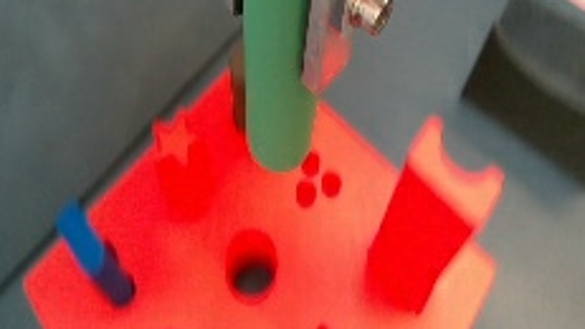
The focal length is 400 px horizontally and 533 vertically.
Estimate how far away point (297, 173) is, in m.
0.300
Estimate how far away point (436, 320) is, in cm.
25.1
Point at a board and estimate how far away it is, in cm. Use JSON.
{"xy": [221, 327], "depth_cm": 25.3}
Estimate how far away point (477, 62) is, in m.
0.354
